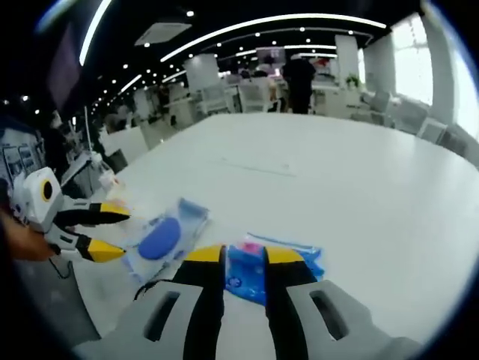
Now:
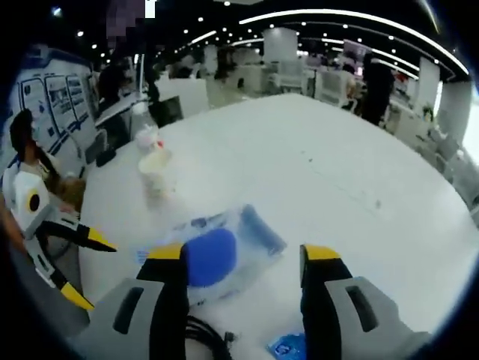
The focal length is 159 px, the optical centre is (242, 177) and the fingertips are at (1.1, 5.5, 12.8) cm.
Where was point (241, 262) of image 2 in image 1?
[183, 232]
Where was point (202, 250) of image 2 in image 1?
[158, 235]
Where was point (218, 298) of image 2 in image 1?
[172, 260]
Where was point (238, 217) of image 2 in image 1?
[177, 207]
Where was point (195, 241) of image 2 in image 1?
[152, 232]
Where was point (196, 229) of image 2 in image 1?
[153, 225]
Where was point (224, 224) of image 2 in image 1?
[168, 215]
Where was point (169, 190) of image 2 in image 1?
[130, 209]
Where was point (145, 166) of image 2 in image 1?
[110, 196]
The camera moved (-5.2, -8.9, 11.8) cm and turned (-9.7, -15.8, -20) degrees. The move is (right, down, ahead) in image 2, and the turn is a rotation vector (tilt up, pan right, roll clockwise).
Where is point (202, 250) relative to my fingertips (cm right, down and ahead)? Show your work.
Match in image 1: (158, 235)
Lens distortion: noticeable, but triangulation still works here
Corrected for the turn = (158, 235) rotated by (9.7, 15.8, 20) degrees = (201, 181)
Disparity in y = 181 - 250 = -69 px
Pixels from centre = 181 - 177 = 4 px
Depth = (focal length × move down - pixels from centre × move ahead) / disparity = (159 × (-8.9) - 4 × 11.8) / (-69) = (-1415.1 - 47.2) / (-69) = -1462.3 / (-69) = 21.2 cm
Right of the camera ≈ -6.0 cm
Down from the camera ≈ 10.9 cm
From the fingertips = (right, down, depth) - fingertips = (-6.0, 10.9, 21.2) - (1.1, 5.5, 12.8) = (-7.1, 5.4, 8.4) cm
Would closing now pinch that exact spot? no
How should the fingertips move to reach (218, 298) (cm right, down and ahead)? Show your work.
Match in image 1: (172, 260)
Lens distortion: too large to triangulate
Estimated depth ≈ 15.2 cm
Right of the camera ≈ -3.0 cm
Down from the camera ≈ 15.0 cm
From the fingertips = (right, down, depth) - fingertips = (-3.0, 15.0, 15.2) - (1.1, 5.5, 12.8) = (-4.1, 9.5, 2.4) cm
Would closing now pinch that exact spot? no
